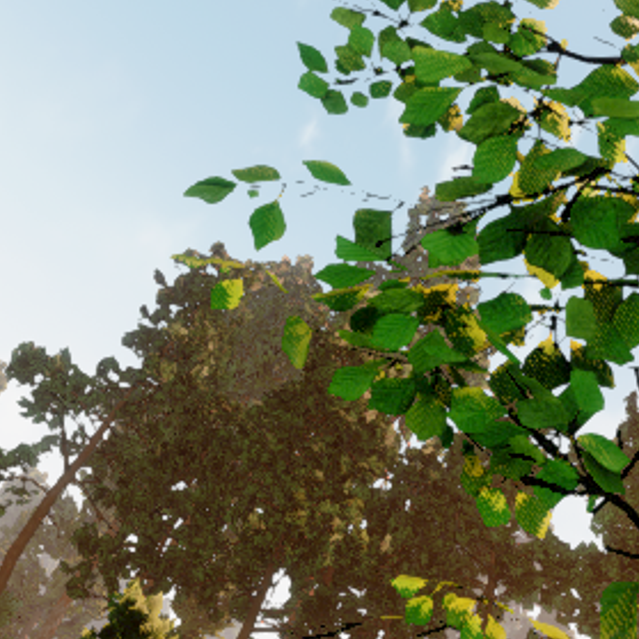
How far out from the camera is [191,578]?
3884cm

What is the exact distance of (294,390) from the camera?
40.1 meters

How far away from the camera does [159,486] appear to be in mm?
40707

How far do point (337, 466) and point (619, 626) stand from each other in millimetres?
36424

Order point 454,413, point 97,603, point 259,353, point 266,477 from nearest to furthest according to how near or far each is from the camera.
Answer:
point 454,413 < point 266,477 < point 259,353 < point 97,603

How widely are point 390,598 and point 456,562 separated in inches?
192

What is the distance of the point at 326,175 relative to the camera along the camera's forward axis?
2.88 metres

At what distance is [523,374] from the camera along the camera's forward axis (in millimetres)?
3110

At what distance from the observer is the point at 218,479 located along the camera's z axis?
4302 cm

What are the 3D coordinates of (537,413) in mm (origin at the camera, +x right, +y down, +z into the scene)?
(1026, 433, 3350)

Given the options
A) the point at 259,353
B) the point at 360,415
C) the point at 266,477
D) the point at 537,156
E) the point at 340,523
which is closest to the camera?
the point at 537,156

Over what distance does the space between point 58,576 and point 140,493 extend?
40.9 meters

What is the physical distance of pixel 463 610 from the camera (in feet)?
16.3

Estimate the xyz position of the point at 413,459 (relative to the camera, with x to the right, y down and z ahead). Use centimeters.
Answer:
(552, 783, 4154)

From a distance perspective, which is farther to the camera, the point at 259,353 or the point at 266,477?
the point at 259,353

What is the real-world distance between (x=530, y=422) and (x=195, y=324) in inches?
1863

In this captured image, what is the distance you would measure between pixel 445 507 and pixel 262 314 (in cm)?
3319

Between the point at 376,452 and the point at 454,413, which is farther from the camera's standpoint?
the point at 376,452

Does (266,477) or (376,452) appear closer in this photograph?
(266,477)

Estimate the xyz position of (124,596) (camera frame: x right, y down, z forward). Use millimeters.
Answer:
(-4189, 6086, 17029)

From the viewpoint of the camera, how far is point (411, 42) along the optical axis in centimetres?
357

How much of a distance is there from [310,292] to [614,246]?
7168 cm

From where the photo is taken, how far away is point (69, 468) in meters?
45.5
